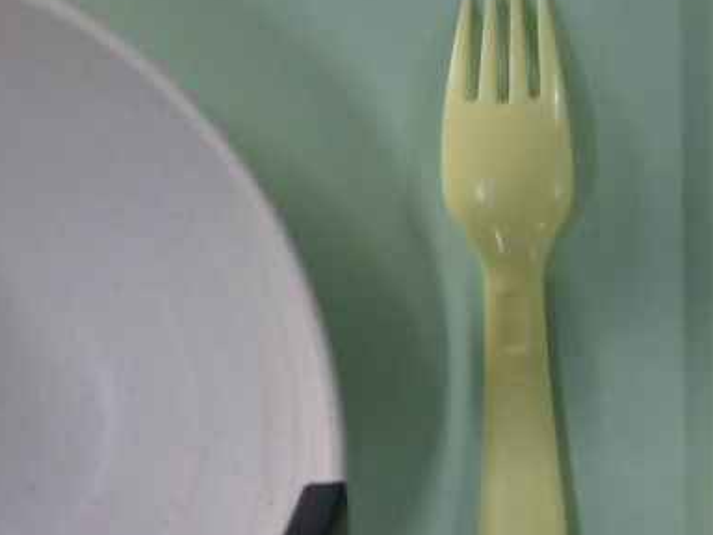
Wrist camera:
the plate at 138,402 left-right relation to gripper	Left.
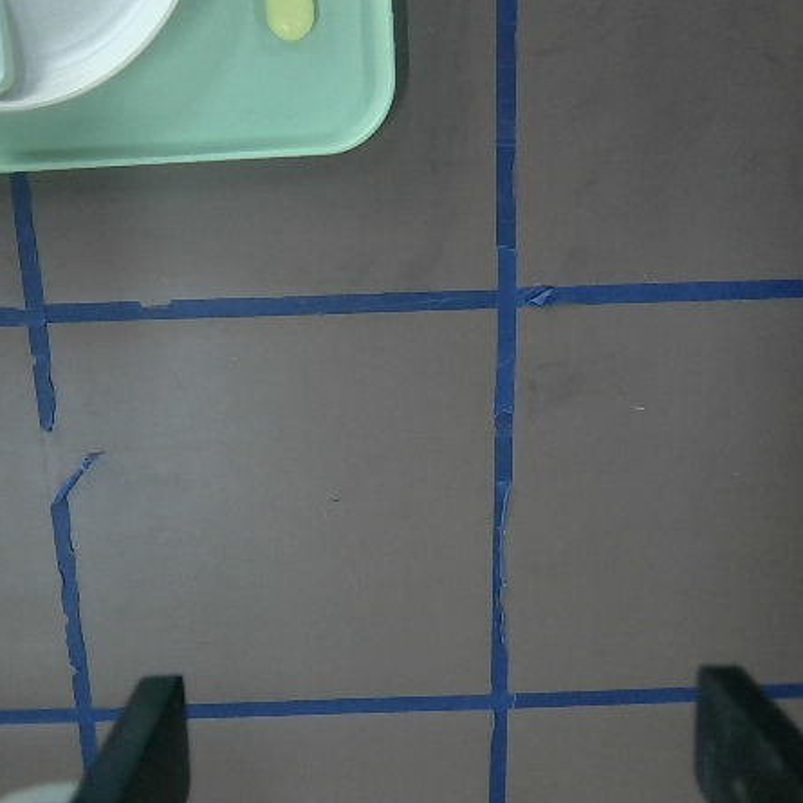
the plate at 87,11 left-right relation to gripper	Left.
